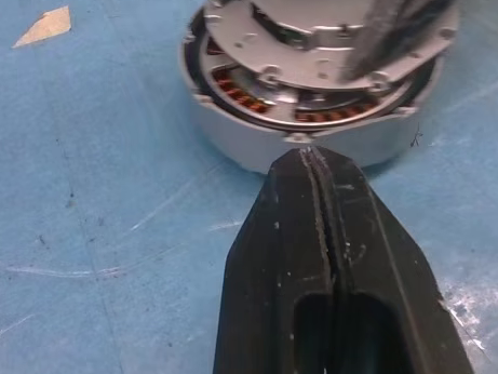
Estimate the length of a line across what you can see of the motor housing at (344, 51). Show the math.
Physical span: about 9.1 cm
Edge pixels: (181, 62), (451, 45)
Span in pixels = sqrt((451 - 181)^2 + (62 - 45)^2) = 271 px
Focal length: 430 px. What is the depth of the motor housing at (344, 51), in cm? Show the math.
Distance = focal length * physical span / span in pixels = 430 * 9.1 / 271 = 14.4 cm
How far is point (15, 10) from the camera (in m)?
0.237
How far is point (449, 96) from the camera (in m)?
0.170
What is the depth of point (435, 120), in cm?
16.3
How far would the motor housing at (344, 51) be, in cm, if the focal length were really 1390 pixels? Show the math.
Distance = focal length * physical span / span in pixels = 1390 * 9.1 / 271 = 46.7 cm
